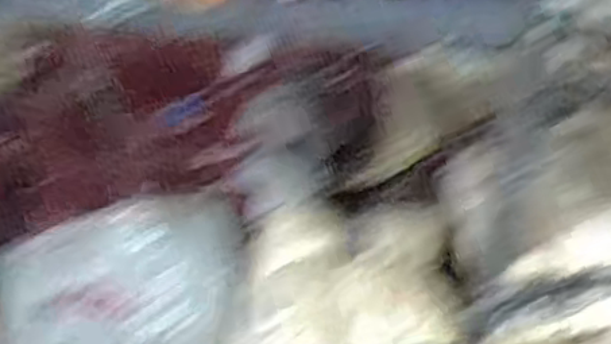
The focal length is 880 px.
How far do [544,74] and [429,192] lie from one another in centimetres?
46.0

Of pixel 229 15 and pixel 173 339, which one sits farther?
pixel 173 339

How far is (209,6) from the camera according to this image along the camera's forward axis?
3.109ft

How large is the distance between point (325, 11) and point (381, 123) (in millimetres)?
406

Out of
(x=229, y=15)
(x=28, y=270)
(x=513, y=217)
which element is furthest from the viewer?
(x=28, y=270)

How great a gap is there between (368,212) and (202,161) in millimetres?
300

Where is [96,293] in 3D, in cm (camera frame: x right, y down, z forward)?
(-28.7, 16.7, 119.6)

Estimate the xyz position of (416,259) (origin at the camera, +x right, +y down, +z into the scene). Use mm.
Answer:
(141, 112, 1117)

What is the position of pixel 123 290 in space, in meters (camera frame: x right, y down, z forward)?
(-0.249, 0.162, 1.191)

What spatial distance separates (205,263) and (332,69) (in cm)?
35.4

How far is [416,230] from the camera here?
3.858ft

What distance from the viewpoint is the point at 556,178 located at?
1085 millimetres

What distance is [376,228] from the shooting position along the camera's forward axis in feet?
3.858

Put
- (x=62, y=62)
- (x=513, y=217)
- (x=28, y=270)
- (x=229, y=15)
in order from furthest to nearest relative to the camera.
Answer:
(x=62, y=62), (x=28, y=270), (x=513, y=217), (x=229, y=15)

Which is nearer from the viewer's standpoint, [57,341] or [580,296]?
[580,296]

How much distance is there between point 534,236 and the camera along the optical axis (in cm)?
107.6

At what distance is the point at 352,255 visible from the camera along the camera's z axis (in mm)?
1118

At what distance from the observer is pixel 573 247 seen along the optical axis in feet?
3.423

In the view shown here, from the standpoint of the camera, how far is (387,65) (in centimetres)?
128.4

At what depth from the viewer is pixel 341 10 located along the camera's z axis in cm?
94.6

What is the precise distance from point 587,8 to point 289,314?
50.7 centimetres

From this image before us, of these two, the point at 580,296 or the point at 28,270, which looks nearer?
the point at 580,296

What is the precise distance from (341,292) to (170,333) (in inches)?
9.83
